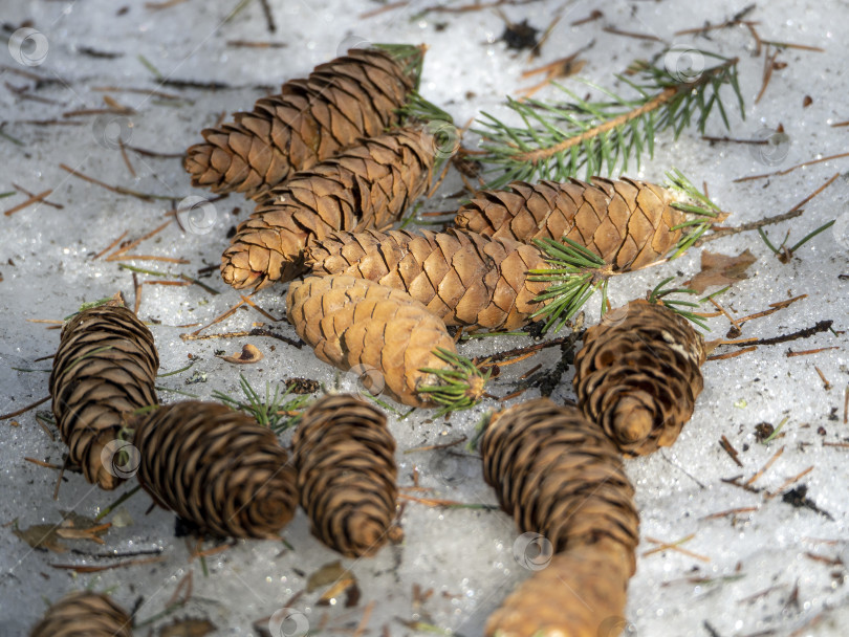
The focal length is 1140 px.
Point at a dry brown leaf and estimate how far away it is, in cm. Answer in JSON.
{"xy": [721, 269], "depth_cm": 34.8}
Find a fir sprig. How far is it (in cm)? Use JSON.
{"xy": [603, 123], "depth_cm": 36.8}
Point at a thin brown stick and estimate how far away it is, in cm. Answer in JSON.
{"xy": [113, 188], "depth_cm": 38.9}
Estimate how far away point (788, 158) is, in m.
0.366
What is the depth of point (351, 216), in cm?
34.8
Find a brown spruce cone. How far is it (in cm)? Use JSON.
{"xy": [442, 272], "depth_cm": 32.5}
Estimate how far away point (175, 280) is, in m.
0.366
